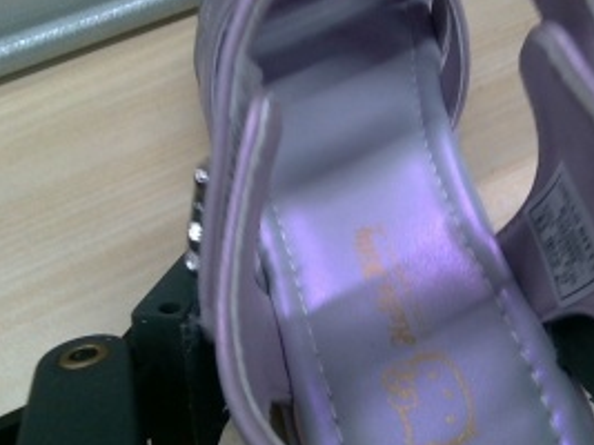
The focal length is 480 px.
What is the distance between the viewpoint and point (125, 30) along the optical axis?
6.82 inches

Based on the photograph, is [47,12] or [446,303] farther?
[47,12]

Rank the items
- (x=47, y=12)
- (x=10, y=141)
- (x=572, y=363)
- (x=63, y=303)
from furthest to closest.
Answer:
(x=47, y=12), (x=10, y=141), (x=63, y=303), (x=572, y=363)

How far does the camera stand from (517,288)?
7.8cm

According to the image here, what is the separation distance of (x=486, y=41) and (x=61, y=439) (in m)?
0.155

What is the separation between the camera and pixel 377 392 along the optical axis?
75 millimetres

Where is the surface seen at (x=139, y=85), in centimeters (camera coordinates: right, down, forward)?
(-4.9, -4.3, 16.3)

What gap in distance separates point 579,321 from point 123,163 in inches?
4.89

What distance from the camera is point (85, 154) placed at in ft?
0.489

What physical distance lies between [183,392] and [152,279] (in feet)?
0.193

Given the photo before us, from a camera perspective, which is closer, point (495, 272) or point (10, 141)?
point (495, 272)

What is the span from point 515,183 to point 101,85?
131mm

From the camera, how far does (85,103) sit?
0.161 metres

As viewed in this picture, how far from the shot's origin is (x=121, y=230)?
13.2cm

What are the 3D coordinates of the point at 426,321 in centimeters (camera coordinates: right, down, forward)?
(2.1, 1.6, 7.8)

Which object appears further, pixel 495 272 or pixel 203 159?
pixel 203 159

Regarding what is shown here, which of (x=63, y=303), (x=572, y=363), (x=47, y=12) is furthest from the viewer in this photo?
(x=47, y=12)

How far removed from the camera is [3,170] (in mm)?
150

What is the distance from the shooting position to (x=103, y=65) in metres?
0.170

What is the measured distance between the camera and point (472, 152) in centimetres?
13.0

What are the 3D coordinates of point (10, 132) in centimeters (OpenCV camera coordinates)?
(-8.6, -2.7, 15.8)

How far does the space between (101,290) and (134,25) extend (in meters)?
0.096

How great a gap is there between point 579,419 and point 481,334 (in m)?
0.019
